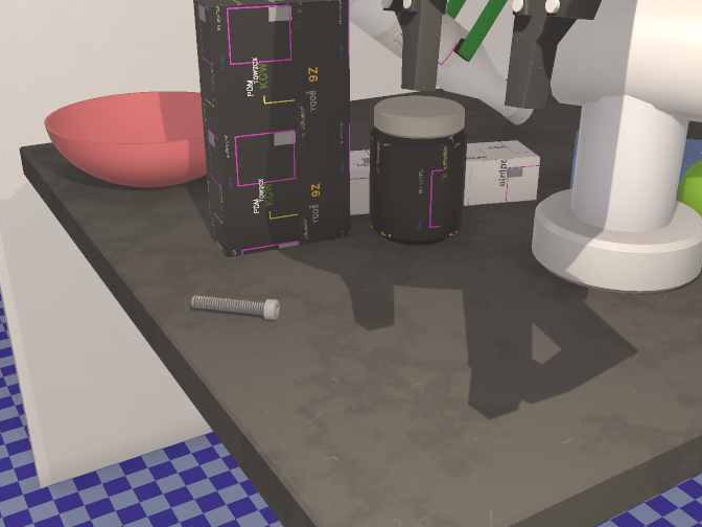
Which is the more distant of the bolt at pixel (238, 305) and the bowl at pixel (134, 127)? The bowl
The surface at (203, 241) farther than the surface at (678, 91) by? 0.133 m
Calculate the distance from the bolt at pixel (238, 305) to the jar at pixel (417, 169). 0.163 m
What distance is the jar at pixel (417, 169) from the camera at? 0.588 m
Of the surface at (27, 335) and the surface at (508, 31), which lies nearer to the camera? The surface at (27, 335)
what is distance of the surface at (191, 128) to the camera 0.816 m
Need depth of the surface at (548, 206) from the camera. 0.593 m
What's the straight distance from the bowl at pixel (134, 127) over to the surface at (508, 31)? 0.862 m
